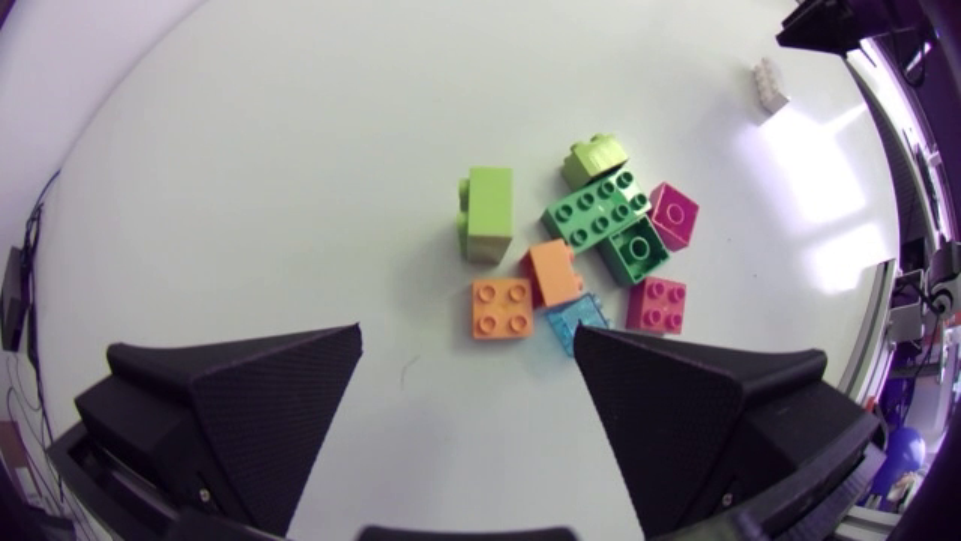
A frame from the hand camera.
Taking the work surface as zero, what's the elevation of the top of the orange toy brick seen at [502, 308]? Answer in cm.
2.3 centimeters
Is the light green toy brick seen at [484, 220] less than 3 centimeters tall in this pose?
no
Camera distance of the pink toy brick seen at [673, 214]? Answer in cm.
18.8 centimeters
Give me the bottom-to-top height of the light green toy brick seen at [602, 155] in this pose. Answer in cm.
3.1 centimeters
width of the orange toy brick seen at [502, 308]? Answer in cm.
3.1 centimeters
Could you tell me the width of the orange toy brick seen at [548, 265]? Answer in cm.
2.1 centimeters
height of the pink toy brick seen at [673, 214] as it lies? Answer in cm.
2.4 centimeters
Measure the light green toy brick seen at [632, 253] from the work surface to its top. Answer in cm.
2.3 centimeters
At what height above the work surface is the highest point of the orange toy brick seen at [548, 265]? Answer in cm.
3.2 centimeters
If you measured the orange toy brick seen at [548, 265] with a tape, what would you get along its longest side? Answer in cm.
3.2 centimeters
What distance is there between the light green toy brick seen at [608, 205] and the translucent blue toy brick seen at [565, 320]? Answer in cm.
7.4 centimeters
